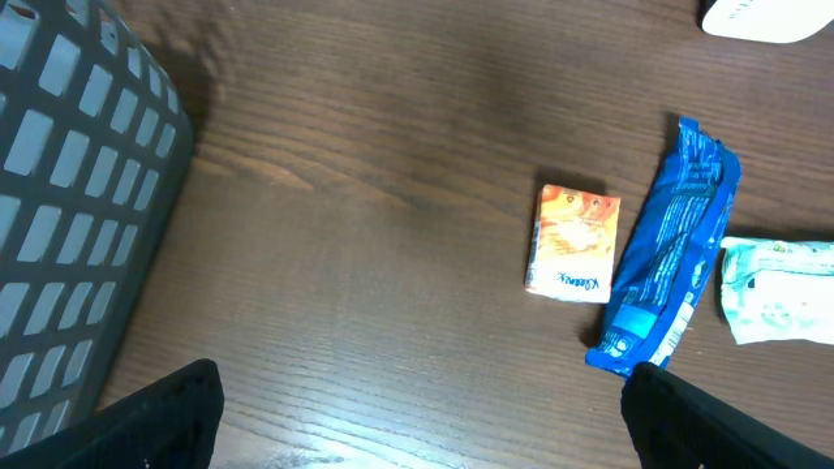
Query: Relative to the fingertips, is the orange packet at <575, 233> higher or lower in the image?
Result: higher
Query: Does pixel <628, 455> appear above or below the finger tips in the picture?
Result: below
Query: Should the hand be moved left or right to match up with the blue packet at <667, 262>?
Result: right
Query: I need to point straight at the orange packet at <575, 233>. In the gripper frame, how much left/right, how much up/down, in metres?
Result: right by 0.105 metres / down by 0.052 metres
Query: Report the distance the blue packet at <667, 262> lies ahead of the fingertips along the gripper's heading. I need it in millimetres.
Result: around 177 millimetres
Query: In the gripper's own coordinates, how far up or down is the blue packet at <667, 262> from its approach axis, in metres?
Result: down by 0.069 metres
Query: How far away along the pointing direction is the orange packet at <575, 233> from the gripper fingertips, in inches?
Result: around 7.4 inches
